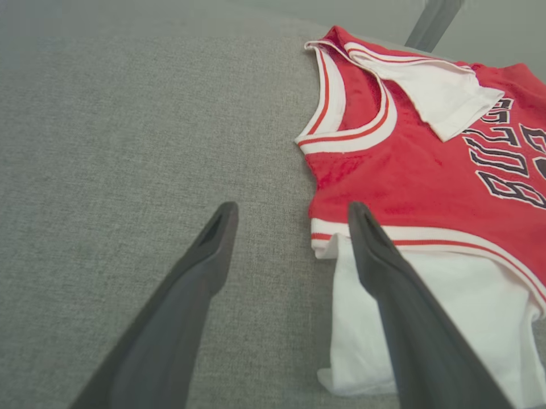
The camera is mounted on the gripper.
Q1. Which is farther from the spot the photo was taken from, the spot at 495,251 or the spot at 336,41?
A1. The spot at 336,41 is more distant.

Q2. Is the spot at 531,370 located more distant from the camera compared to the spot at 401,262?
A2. Yes.

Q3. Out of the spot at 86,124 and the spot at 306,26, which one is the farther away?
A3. The spot at 306,26, by depth.

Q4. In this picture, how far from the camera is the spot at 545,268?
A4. Roughly 6.4 in.

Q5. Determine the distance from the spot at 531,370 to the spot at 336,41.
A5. My estimate is 11.6 in.

